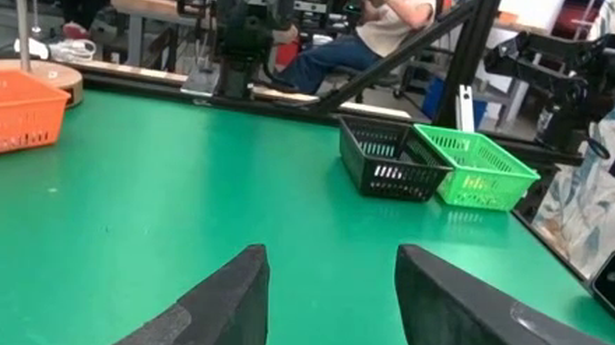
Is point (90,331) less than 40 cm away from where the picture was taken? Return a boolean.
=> true
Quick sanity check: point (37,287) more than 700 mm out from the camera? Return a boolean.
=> false
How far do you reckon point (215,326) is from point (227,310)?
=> I get 0.6 cm.
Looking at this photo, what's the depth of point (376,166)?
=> Roughly 49.6 cm from the viewpoint.
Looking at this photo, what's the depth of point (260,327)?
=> 9.2 cm or so.
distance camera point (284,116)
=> 73.2 cm or so.
